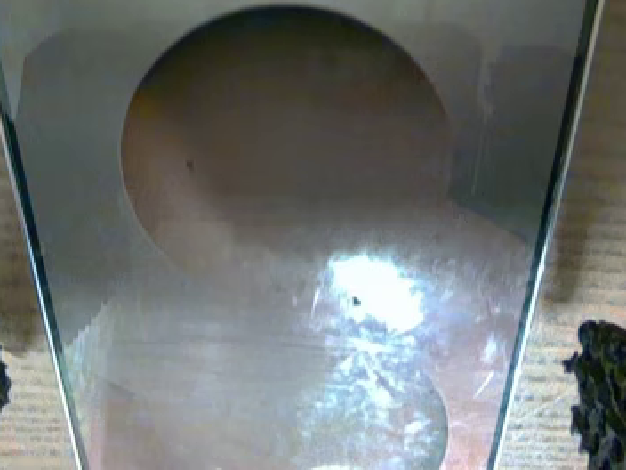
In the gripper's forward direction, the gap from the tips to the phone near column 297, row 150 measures 0.7 centimeters.
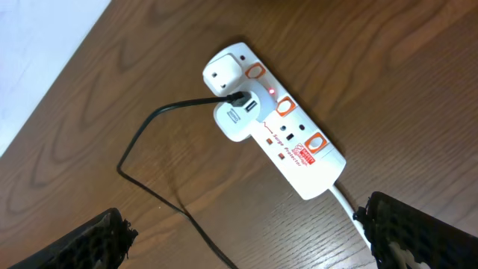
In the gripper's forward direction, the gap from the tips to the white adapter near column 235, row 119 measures 17.6 centimeters.
